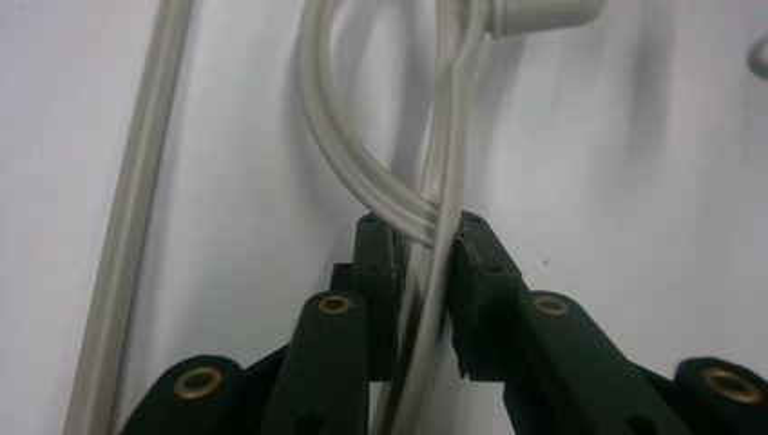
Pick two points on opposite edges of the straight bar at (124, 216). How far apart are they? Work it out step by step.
True size ≈ 1.1 cm
Edge pixels: (110, 214), (147, 221)
Size in the image = √((147 − 110)² + (221 − 214)²) = 38 px
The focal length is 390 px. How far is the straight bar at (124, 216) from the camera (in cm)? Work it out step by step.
Distance = focal length × true size ÷ size in the image = 390 × 1.1 ÷ 38 = 11.3 cm
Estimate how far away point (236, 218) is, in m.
0.12
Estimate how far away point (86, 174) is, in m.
0.13
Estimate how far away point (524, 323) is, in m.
0.07
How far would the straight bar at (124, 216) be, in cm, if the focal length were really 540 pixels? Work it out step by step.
Distance = focal length × true size ÷ size in the image = 540 × 1.1 ÷ 38 = 15.6 cm
